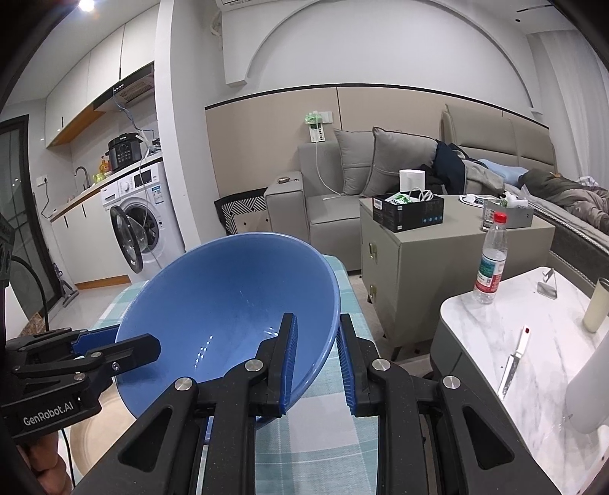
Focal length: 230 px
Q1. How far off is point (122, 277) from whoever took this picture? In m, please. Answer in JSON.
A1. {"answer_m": 1.537}

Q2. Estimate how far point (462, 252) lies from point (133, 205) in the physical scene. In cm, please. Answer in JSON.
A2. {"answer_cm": 173.5}

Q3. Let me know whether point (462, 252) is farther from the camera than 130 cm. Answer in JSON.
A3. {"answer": false}

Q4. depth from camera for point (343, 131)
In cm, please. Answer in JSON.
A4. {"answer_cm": 136.7}

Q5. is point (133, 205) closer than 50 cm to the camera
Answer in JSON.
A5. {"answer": false}

